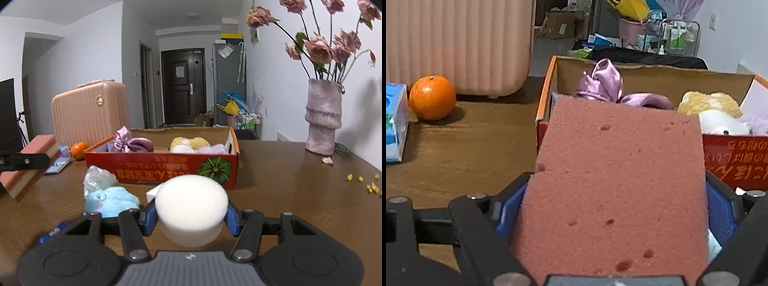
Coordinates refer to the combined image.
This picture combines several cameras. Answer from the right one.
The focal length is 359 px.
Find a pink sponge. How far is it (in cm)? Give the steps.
Position in the image: (620, 191)
Edges: (526, 189), (705, 192)
Size in pixels = sqrt((705 - 526)^2 + (192 - 189)^2) = 179 px
Physical size: about 6.7 cm
Depth = focal length * physical size / size in pixels = 359 * 6.7 / 179 = 13.4 cm
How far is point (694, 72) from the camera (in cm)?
55.0
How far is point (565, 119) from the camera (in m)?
0.153
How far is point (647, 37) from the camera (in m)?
2.404
